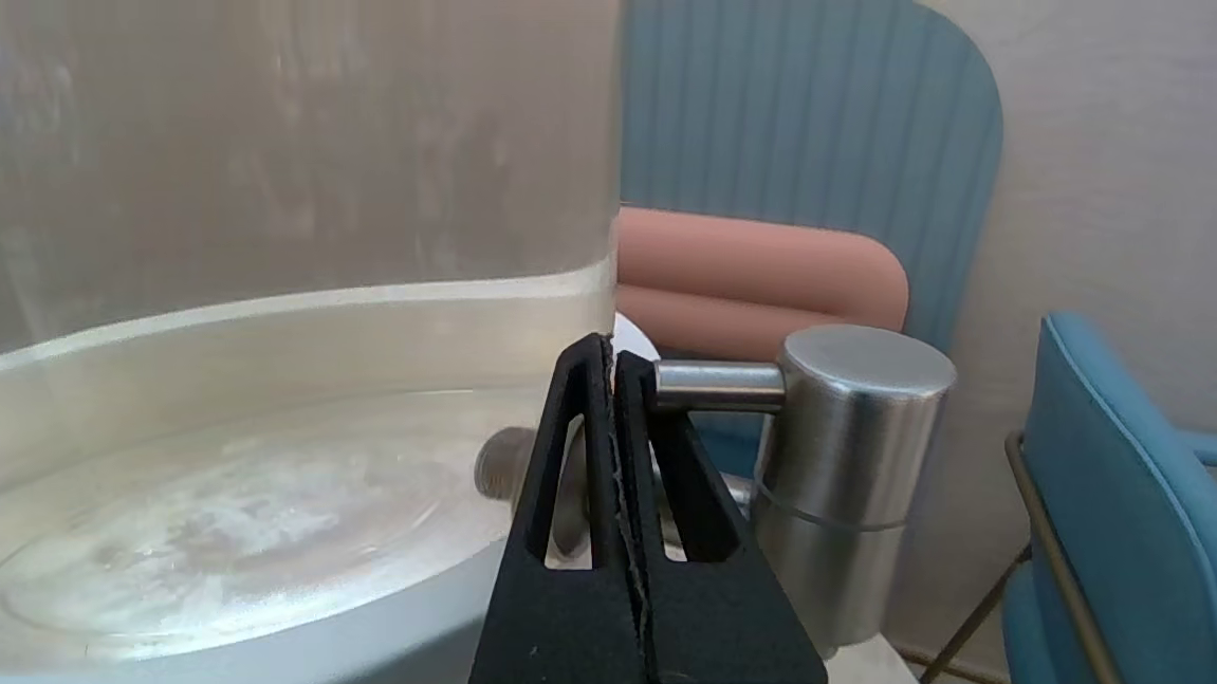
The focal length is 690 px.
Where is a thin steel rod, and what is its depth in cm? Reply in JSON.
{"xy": [719, 385], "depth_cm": 12.5}
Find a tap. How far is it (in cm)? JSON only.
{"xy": [852, 477], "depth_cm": 11.6}
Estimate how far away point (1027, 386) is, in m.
1.008
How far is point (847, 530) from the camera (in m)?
0.119
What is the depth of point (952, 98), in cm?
86.9
